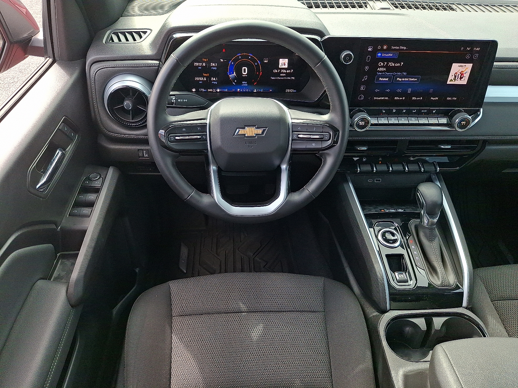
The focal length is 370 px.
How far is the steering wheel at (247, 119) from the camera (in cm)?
70.3
